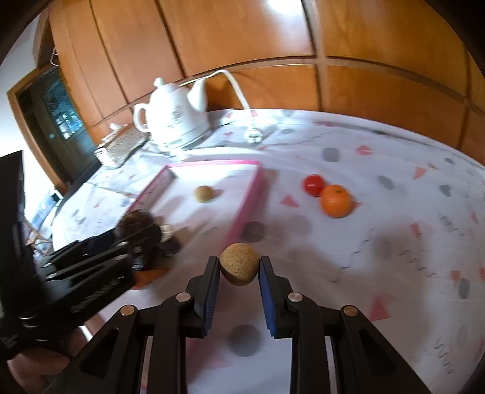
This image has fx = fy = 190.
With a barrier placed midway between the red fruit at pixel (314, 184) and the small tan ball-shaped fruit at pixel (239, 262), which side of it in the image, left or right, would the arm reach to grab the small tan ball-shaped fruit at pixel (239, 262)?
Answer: left
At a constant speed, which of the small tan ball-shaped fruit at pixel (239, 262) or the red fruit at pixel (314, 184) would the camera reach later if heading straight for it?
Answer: the red fruit
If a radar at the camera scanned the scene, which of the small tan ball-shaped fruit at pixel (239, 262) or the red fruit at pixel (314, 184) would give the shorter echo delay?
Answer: the small tan ball-shaped fruit
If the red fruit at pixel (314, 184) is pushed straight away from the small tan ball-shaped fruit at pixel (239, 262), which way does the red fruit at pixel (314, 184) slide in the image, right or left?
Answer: right
